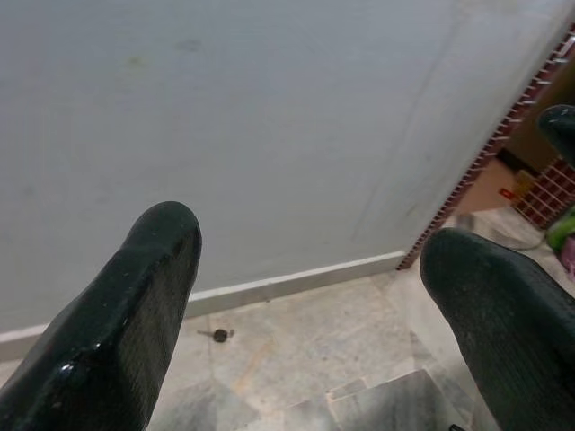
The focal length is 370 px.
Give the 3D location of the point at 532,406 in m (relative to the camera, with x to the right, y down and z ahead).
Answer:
(0.044, 0.034, 0.065)

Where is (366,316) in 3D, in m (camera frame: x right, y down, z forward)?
(0.237, 0.296, 1.086)

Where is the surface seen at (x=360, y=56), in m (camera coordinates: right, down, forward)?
(0.126, -0.277, 0.615)

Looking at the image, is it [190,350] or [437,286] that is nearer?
[437,286]

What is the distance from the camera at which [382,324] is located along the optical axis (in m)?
1.079

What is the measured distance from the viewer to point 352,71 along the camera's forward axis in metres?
0.632

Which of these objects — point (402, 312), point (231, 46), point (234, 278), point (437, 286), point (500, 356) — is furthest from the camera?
point (402, 312)

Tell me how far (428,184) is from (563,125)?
2.732 feet

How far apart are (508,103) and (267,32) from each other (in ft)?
2.211

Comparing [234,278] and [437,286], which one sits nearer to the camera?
[437,286]

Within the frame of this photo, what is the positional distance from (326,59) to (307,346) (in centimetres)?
71.3

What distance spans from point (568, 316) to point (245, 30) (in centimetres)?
53.9

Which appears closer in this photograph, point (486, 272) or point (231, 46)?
point (486, 272)

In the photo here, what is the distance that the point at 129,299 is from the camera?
2.42 inches

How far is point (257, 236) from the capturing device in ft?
2.787

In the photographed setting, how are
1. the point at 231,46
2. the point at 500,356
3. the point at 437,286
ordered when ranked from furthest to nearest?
1. the point at 231,46
2. the point at 437,286
3. the point at 500,356

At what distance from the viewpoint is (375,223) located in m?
1.020

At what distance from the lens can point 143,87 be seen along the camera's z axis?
507 millimetres

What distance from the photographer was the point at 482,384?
3.10 inches

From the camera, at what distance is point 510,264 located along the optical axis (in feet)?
0.247

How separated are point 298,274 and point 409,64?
61.2cm

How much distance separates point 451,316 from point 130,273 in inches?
2.98

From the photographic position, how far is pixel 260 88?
1.909 ft
